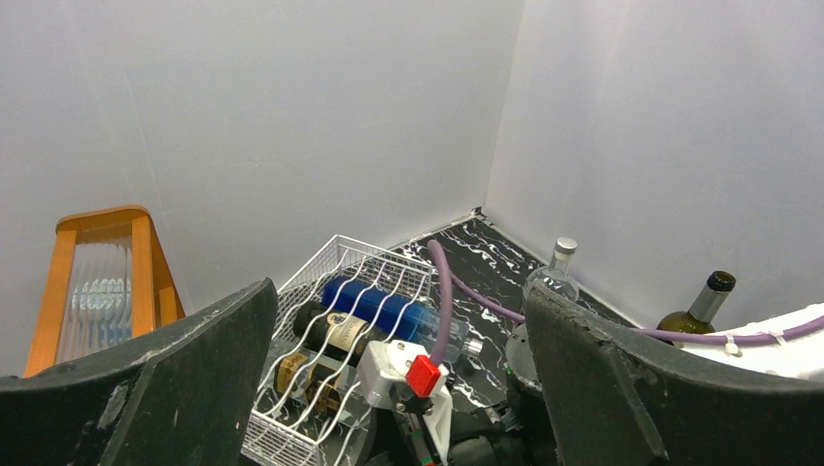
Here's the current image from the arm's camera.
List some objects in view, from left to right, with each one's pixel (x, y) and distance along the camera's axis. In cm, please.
- white wire basket: [280, 432], 49.5 cm
- clear glass bottle: [308, 382], 63.5 cm
- dark wine bottle: [343, 328], 71.1 cm

